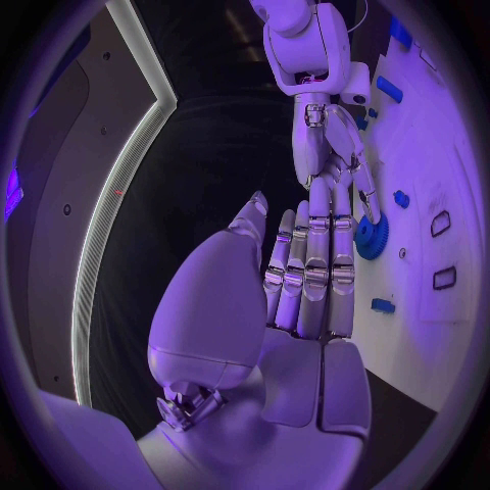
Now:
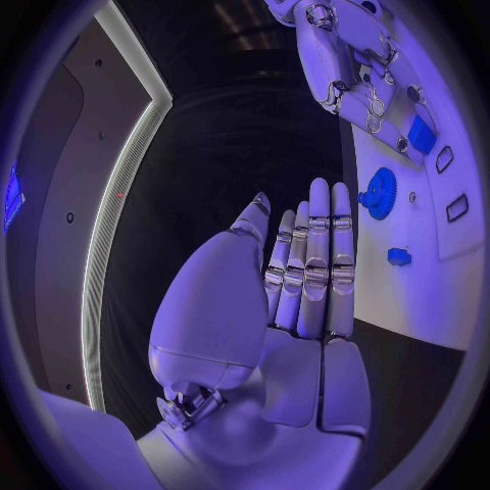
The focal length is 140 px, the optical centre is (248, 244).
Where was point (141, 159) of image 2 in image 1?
[142, 158]
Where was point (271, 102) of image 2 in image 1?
[274, 116]
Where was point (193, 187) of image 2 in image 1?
[191, 194]
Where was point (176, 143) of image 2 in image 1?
[177, 146]
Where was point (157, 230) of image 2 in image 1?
[153, 232]
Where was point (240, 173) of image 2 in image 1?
[239, 185]
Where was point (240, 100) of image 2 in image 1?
[244, 110]
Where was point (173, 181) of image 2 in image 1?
[172, 185]
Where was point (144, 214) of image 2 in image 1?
[141, 215]
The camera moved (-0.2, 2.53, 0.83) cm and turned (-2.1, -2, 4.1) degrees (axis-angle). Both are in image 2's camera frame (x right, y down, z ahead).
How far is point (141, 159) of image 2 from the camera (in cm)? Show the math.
In image 1: (142, 158)
Lens distortion: too large to triangulate
Depth ≈ 92.5 cm
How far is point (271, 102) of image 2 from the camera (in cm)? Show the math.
In image 1: (274, 116)
Lens distortion: too large to triangulate
Depth ≈ 68.0 cm
